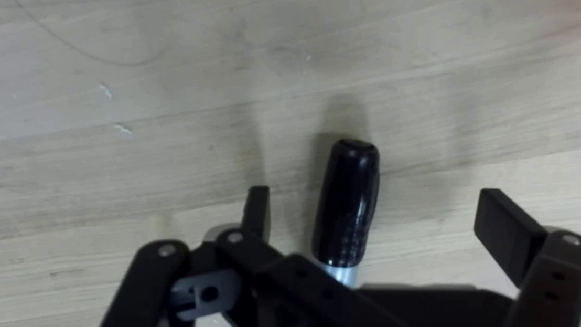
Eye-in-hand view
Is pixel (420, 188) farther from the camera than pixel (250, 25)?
yes

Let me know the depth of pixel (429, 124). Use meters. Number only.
0.161

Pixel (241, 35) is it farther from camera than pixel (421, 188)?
no

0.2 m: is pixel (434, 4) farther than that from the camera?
no

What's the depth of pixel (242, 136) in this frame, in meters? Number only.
0.161

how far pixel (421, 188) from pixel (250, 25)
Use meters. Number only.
0.101

